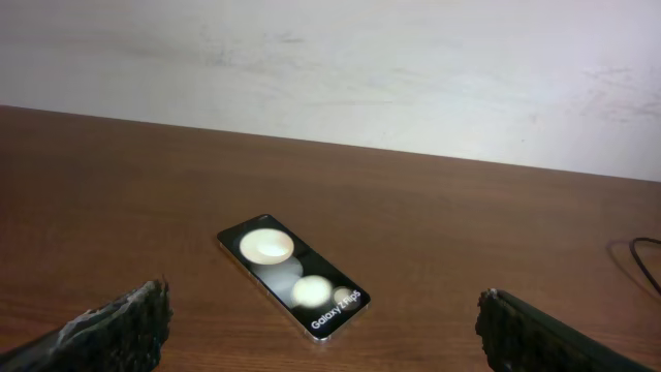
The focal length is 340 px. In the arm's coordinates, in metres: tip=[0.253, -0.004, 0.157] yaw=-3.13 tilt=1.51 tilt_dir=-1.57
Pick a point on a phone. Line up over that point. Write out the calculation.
Phone: pixel (322, 300)
Going straight down, the gripper lands: below the picture
Error right in the picture: about 0.012 m
Error up in the picture: about 0.148 m
Picture right, in the arm's axes = (cos(yaw), sin(yaw)) = (cos(-3.13), sin(-3.13)) = (-1.000, -0.012)
Picture up, in the arm's axes = (-sin(yaw), cos(yaw)) = (0.012, -1.000)
Move = error right * picture right + error up * picture up = 0.012 * (-1.000, -0.012) + 0.148 * (0.012, -1.000) = (-0.010, -0.148) m
New position = tip + move = (0.253, -0.004) + (-0.010, -0.148) = (0.243, -0.152) m
Distance to move = sqrt((-0.010)^2 + (-0.148)^2) = 0.148 m
Lined up before moving (within 0.02 m)? 0.148 >= 0.02, so no
